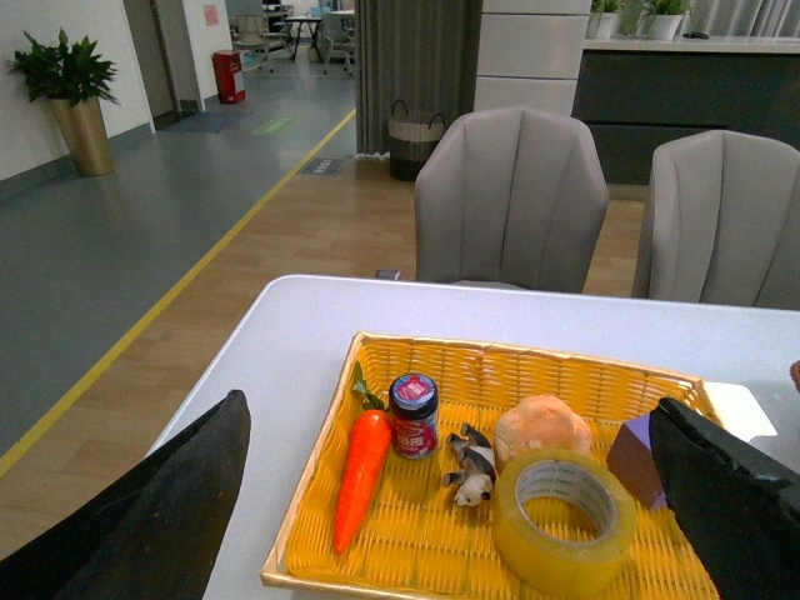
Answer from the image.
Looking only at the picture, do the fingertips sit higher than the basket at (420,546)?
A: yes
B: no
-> A: yes
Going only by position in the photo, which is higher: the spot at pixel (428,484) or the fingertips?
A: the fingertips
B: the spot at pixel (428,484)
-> A: the fingertips
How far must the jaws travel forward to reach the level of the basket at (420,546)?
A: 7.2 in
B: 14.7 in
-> A: 7.2 in
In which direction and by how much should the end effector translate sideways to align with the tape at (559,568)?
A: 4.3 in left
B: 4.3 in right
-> B: 4.3 in right
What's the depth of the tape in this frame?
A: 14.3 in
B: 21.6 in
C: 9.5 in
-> A: 14.3 in
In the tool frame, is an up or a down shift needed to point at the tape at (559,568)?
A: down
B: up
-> A: down
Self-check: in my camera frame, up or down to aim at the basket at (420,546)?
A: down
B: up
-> A: down
